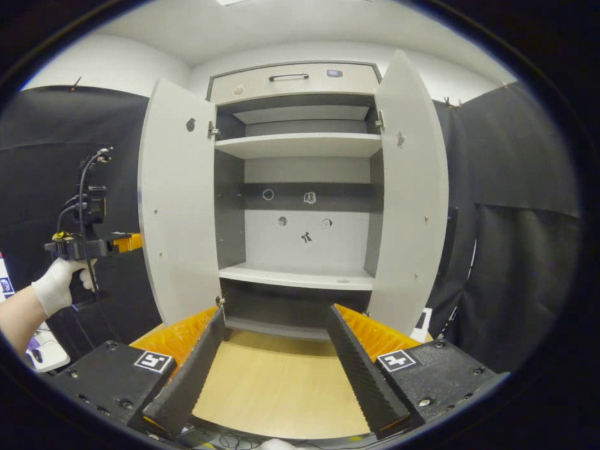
Q: Tell me by how much the point at [329, 233] is farther from the camera than the point at [151, 102].
A: 50.2 centimetres
Q: Report the depth value at the point at [121, 142].
A: 67.2 centimetres
Q: Estimate depth: the point at [321, 101].
A: 49.9 centimetres
